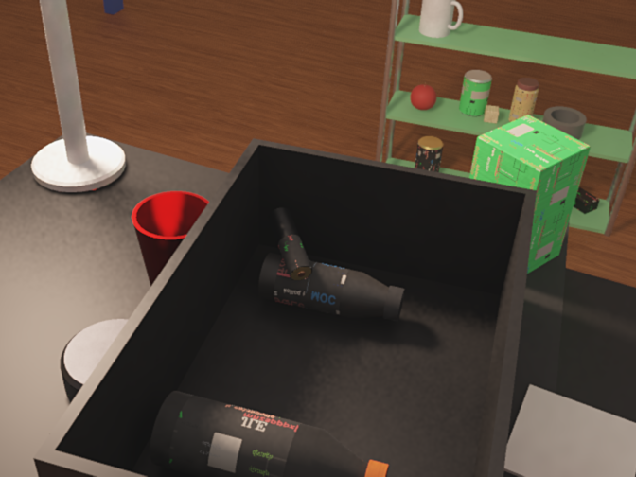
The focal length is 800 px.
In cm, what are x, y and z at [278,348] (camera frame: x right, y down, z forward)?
(-3.4, 9.6, 69.6)

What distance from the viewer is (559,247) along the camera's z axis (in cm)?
81.5

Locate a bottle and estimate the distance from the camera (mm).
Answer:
[330,291], 706 mm

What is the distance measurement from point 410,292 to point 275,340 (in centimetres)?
14.3

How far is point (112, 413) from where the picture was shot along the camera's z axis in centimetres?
53.2

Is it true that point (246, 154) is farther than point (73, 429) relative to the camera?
Yes

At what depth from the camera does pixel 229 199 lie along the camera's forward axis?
2.253 feet

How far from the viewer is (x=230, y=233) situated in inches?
27.92

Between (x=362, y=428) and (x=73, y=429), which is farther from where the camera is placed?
(x=362, y=428)

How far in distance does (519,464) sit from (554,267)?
0.256 metres

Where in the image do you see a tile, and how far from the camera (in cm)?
[571,440], 63.2 cm

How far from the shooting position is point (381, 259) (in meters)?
0.779

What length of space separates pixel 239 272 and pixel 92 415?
28.2cm

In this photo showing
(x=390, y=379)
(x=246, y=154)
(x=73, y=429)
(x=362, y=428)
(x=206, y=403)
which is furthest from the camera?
(x=246, y=154)

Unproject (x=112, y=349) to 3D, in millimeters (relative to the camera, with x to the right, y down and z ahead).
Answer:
(-136, 73, 525)

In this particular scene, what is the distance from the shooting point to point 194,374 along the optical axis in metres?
0.668

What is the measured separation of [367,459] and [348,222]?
0.788 feet

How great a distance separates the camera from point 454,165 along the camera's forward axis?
249.5 centimetres

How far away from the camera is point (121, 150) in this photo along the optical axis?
92.2 centimetres
